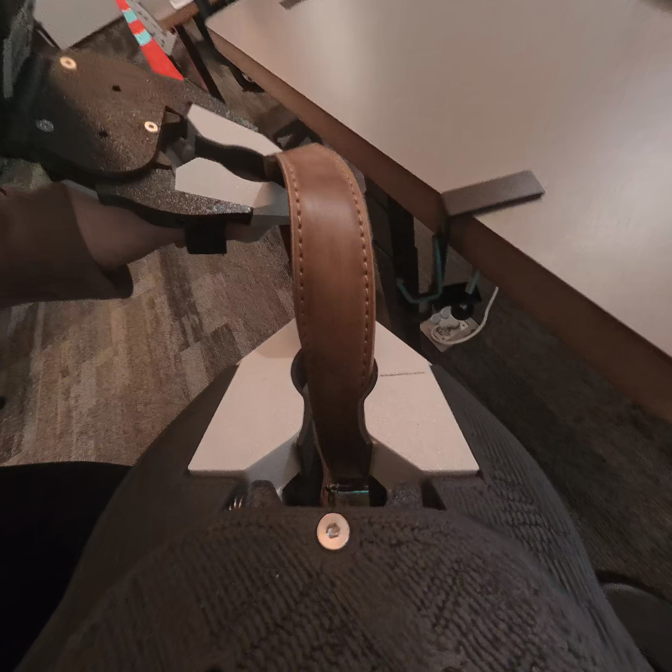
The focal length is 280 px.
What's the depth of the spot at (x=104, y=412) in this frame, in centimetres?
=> 119.3cm.
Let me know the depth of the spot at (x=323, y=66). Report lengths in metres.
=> 0.269m.
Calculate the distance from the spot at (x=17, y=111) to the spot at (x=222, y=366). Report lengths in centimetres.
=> 108.8cm.
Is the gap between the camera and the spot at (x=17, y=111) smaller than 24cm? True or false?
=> True.
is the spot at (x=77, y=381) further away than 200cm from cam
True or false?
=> False.
